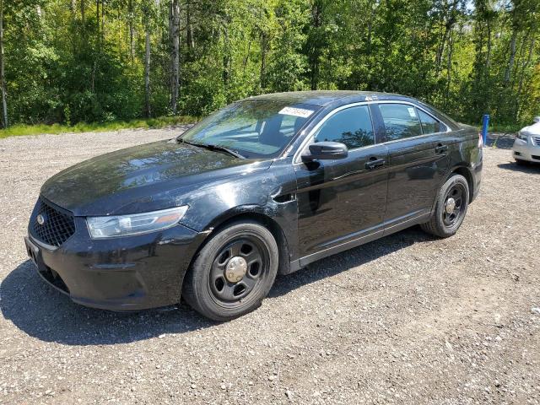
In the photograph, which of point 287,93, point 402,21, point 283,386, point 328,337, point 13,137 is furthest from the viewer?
point 402,21

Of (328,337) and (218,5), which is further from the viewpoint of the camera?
(218,5)

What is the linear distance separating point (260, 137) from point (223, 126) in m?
0.58

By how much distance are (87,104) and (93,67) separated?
1.59m

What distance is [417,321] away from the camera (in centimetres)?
337

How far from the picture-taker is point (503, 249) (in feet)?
15.8

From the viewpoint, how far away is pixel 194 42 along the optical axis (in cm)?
1978

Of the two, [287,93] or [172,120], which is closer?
[287,93]

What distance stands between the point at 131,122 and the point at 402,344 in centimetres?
1449

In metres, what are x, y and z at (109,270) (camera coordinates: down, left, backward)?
(0.44, 1.04, -2.79)

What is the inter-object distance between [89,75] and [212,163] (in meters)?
15.0

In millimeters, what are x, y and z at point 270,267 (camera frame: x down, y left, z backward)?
(517, -3, -3404)

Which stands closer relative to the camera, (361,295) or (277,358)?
(277,358)

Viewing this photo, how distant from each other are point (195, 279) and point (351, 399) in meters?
1.27

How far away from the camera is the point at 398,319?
134 inches

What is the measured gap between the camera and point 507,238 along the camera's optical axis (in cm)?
513

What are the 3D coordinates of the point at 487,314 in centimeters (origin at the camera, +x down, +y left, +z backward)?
(91, -178, -352)

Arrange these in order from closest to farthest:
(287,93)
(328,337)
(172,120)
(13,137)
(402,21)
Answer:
(328,337), (287,93), (13,137), (172,120), (402,21)

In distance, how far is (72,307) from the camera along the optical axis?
10.9ft

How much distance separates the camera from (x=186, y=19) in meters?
18.3

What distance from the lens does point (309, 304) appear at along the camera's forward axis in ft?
11.7

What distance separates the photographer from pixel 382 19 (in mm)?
20312

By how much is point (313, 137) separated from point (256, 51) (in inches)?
692
